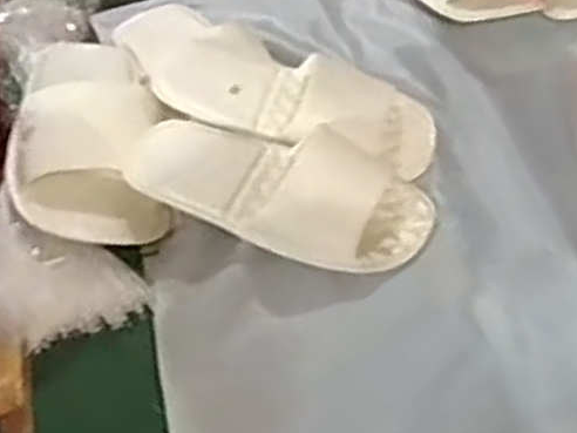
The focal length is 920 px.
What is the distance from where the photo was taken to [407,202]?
2.421ft

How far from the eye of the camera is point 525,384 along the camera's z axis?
60.1 centimetres

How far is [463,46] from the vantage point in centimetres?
87.2

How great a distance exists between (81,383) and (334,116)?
11.25 inches

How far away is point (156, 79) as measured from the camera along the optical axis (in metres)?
0.807

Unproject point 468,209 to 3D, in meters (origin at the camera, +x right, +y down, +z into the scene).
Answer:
(0.143, -0.005, 0.730)

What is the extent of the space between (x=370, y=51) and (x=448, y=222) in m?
0.247

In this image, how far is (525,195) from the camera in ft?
2.376

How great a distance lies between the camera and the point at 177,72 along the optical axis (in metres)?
0.812

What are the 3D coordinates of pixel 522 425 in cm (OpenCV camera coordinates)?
(14.9, 13.5, 58.2)

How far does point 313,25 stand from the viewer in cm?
94.7

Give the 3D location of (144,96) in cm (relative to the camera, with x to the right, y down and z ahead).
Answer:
(-11.2, -9.9, 81.0)

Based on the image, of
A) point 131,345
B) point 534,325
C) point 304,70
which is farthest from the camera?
point 304,70

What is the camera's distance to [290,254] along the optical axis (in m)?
0.704

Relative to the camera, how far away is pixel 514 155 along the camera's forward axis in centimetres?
76.0

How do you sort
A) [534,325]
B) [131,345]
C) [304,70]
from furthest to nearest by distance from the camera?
[304,70] > [131,345] > [534,325]

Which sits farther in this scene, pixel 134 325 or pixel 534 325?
pixel 134 325

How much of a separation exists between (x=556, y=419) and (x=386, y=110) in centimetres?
32.3

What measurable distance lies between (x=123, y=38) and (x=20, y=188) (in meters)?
0.263

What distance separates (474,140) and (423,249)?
0.131 metres

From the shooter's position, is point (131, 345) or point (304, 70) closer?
point (131, 345)

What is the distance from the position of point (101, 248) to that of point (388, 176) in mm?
220

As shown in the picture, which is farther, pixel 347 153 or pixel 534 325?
pixel 347 153
